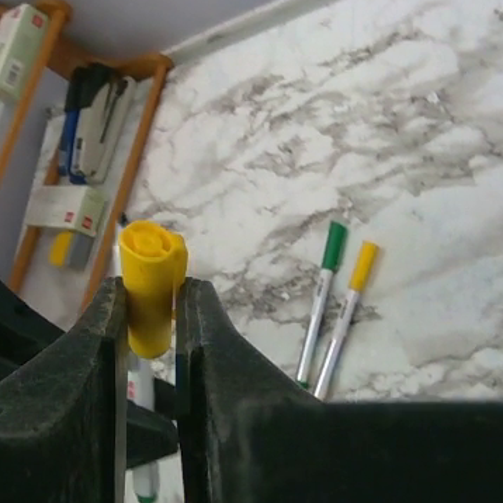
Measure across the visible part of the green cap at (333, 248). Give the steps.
Physical span ≈ 3.9 cm
Endpoints: (329, 268), (339, 223)
Apparent span = √((339 - 329)² + (268 - 223)²) = 46 px
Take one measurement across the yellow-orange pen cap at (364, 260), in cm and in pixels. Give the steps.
Physical span ≈ 4.0 cm
Endpoints: (354, 290), (371, 243)
Apparent span = √((371 - 354)² + (290 - 243)²) = 50 px
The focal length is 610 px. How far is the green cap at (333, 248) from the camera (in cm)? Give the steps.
Depth = focal length · physical span / apparent span = 610 · 3.9 / 46 = 51.7 cm
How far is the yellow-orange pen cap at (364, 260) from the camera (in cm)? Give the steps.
Depth = focal length · physical span / apparent span = 610 · 4.0 / 50 = 48.8 cm
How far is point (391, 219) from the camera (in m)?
0.48
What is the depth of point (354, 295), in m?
0.48
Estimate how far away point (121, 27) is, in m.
0.76
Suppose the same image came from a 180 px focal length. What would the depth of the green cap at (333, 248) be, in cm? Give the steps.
Depth = focal length · physical span / apparent span = 180 · 3.9 / 46 = 15.3 cm
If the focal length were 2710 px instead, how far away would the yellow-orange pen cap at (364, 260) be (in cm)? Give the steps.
Depth = focal length · physical span / apparent span = 2710 · 4.0 / 50 = 216.8 cm
